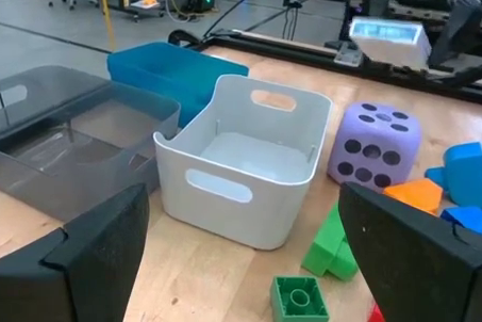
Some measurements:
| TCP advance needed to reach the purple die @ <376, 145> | 233 mm |
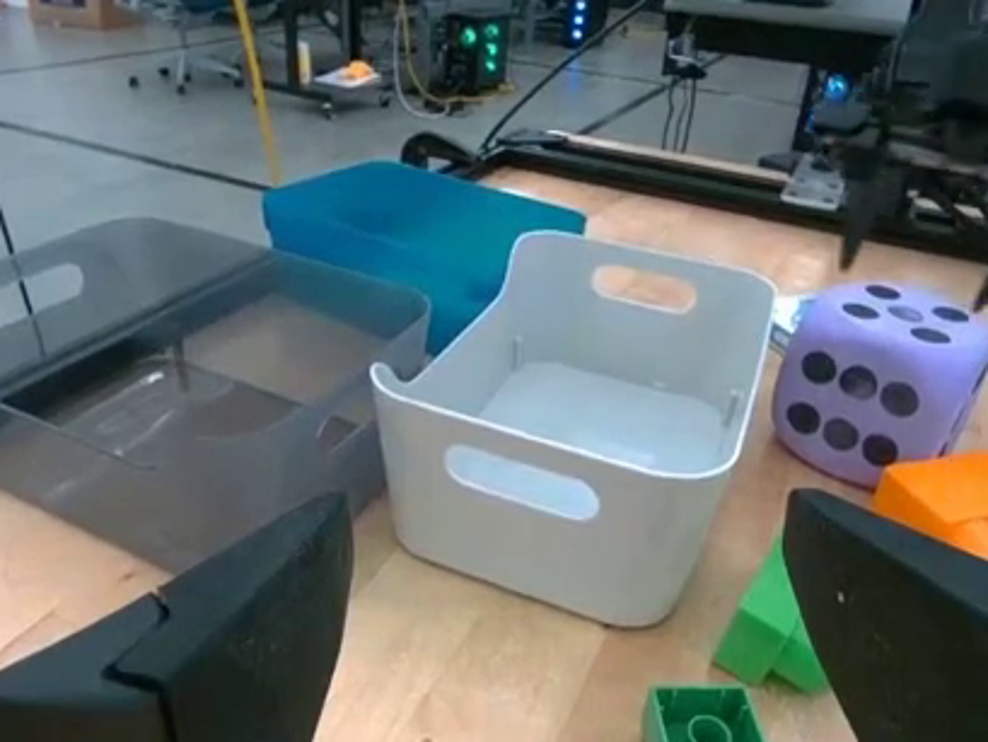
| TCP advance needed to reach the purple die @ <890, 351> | 236 mm |
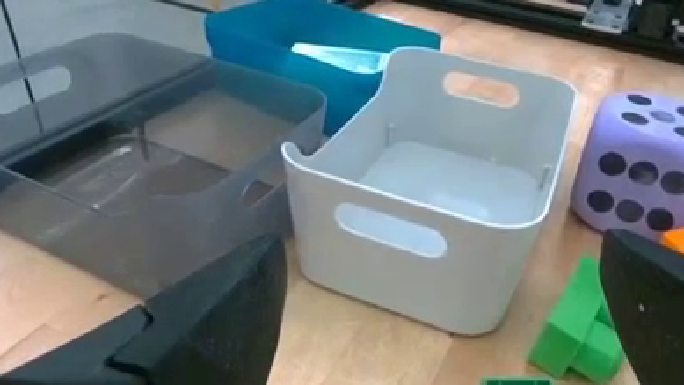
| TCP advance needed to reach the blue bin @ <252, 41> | 377 mm |
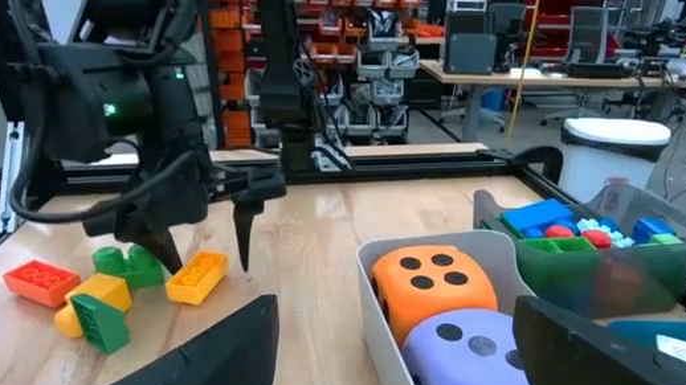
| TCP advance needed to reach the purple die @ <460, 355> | 109 mm |
